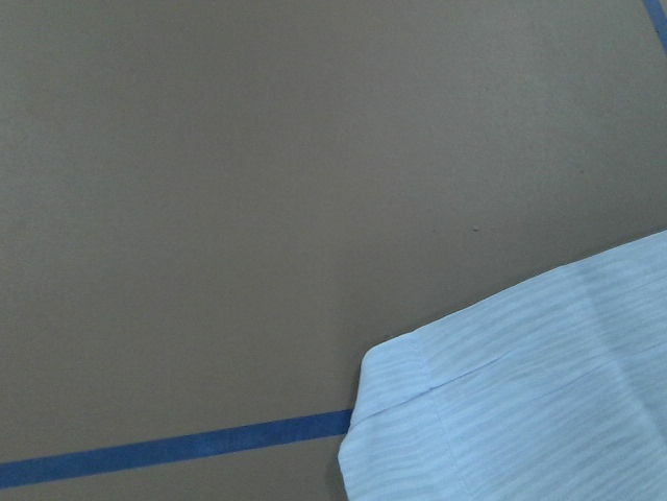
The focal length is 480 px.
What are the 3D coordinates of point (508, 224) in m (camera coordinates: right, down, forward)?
(0.087, -0.014, 0.243)

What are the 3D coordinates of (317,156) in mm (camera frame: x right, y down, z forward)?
(-9, -51, 252)

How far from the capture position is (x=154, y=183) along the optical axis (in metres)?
0.244

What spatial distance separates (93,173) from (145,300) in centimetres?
7.3

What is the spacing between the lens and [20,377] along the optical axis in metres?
0.214

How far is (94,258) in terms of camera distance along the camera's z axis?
231 millimetres

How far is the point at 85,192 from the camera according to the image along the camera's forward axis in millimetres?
242

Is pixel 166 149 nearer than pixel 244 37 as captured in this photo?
Yes

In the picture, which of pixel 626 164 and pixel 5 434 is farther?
pixel 626 164

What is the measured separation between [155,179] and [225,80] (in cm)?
6.7

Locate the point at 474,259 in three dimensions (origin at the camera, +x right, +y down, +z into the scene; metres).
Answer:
(0.069, 0.003, 0.237)

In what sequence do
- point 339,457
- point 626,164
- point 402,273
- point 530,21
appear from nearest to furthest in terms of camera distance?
point 339,457
point 402,273
point 626,164
point 530,21

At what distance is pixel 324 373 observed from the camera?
218mm

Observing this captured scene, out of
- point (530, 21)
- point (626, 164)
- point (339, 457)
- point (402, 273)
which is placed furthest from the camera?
point (530, 21)

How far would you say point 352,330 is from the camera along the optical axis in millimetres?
224

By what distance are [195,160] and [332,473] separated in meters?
0.164

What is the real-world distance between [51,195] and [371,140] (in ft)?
0.538

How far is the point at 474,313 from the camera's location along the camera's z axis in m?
0.225

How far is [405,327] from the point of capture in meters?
0.226

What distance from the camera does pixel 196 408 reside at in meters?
0.212

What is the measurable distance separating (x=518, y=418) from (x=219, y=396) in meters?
0.131

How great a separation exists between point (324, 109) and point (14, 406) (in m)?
0.203
